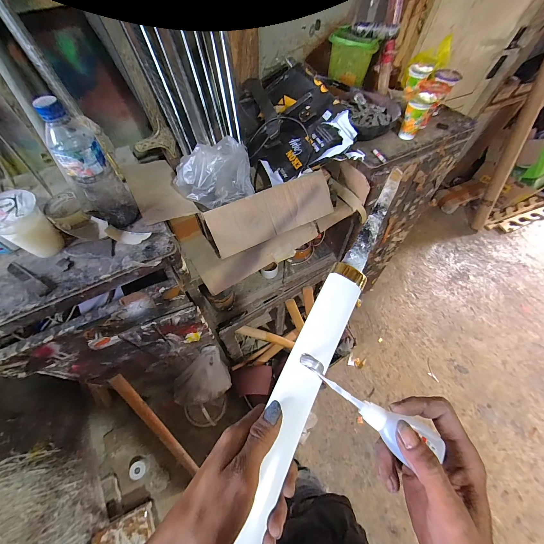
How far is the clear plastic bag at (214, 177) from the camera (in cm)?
55.1
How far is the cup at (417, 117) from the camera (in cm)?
65.2
